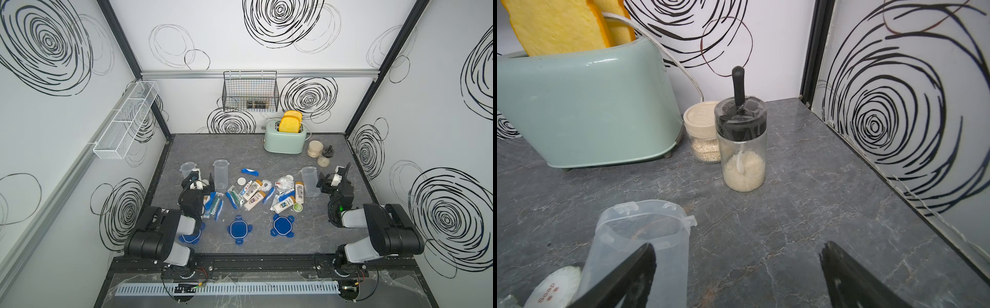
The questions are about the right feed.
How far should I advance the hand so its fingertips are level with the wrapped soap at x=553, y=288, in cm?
3.0 centimetres
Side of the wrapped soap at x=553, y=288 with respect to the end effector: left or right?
left
